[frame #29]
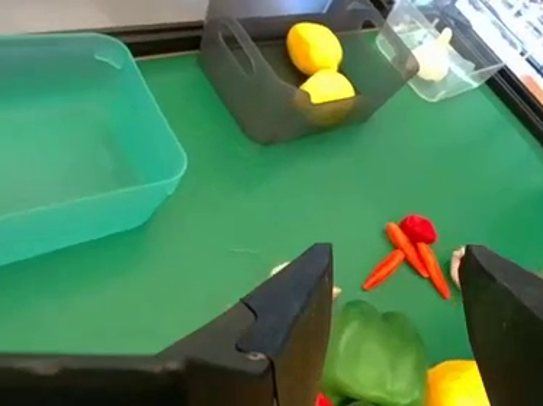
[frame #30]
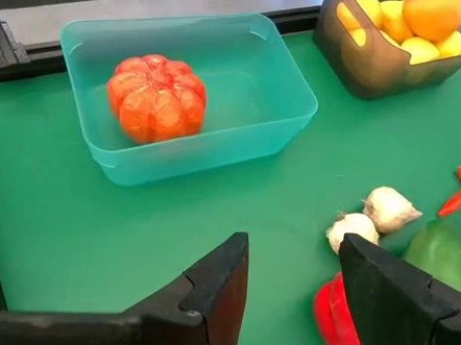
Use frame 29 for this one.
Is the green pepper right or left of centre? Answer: right
